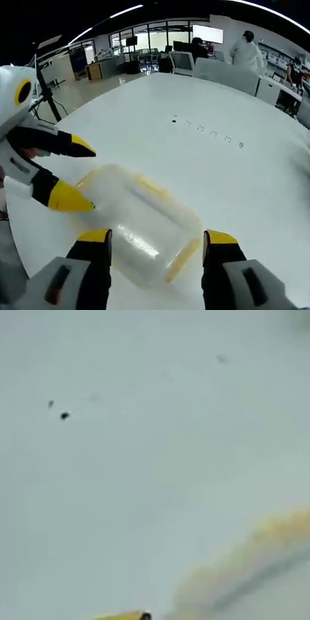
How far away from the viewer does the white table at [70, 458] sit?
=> about 315mm
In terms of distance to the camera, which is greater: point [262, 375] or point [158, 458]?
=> point [262, 375]
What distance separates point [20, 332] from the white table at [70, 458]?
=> about 357mm
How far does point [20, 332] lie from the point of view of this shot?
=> about 537mm
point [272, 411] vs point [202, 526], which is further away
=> point [272, 411]
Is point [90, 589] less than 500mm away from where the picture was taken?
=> yes
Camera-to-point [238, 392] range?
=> about 354mm
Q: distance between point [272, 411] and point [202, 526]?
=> about 156mm
